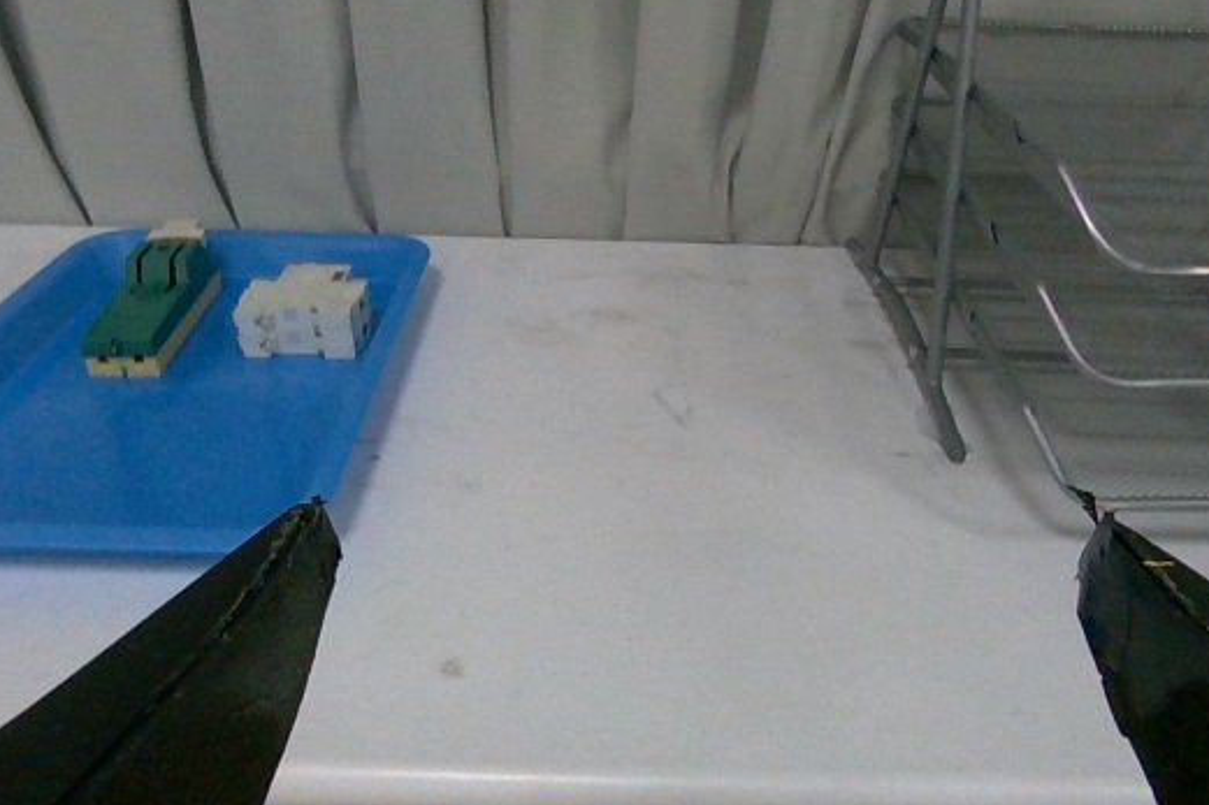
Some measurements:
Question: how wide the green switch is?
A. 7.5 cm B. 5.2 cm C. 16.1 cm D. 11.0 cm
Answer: B. 5.2 cm

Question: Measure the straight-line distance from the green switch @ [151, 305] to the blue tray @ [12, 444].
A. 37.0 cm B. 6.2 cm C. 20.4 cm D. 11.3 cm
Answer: D. 11.3 cm

